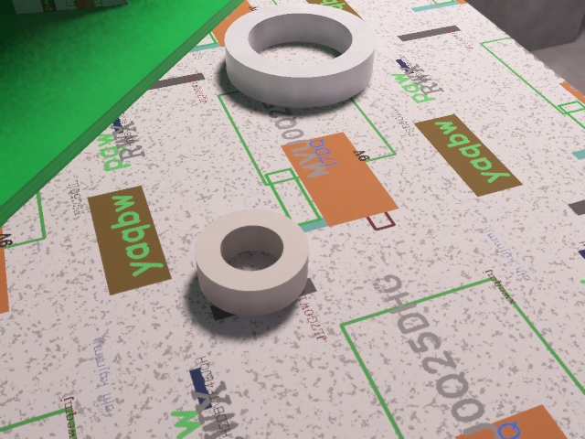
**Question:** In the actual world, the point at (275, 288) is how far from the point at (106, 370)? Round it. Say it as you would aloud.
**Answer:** Nine centimetres.

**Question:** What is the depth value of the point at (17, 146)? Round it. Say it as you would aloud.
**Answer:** Forty centimetres.

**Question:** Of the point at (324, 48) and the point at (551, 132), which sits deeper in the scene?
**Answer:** The point at (324, 48).

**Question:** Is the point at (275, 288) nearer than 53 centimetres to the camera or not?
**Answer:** Yes.

